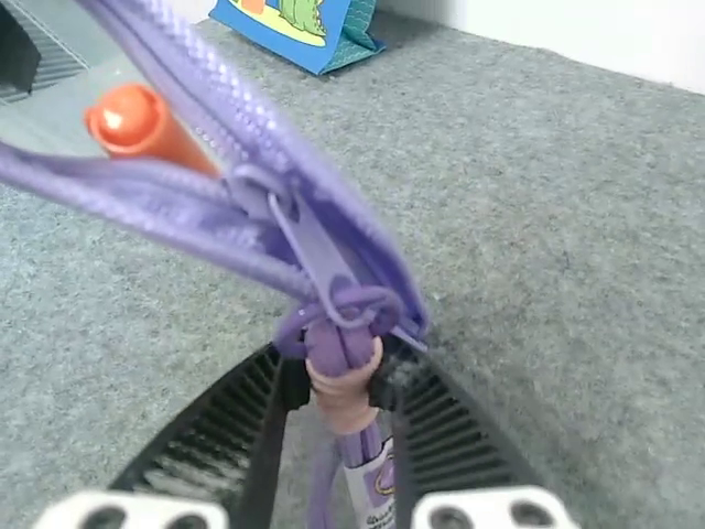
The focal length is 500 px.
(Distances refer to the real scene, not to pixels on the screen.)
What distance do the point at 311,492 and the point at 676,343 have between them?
0.609 ft

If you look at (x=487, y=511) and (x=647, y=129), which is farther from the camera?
(x=647, y=129)

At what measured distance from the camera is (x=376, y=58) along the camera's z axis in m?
0.47

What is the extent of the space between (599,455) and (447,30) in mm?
427

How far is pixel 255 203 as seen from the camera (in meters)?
0.10

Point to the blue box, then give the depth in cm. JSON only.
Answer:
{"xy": [299, 27], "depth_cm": 46.2}

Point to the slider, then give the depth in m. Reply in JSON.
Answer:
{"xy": [321, 259], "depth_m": 0.097}

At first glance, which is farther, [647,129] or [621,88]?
[621,88]

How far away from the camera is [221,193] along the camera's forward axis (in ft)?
0.31

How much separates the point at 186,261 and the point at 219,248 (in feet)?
0.79

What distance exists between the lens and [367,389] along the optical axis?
0.387ft

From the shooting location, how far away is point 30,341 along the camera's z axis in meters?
0.29

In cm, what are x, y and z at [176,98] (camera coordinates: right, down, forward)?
(-3.6, -3.2, 9.6)

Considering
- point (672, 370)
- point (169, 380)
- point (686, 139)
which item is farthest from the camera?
point (686, 139)

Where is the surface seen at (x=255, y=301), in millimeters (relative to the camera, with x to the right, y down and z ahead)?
(-63, 21, 288)

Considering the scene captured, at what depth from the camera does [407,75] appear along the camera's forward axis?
0.45 metres

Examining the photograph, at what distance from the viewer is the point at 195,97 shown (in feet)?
0.31

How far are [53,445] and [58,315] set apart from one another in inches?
3.42

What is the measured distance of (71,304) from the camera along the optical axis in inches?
11.90
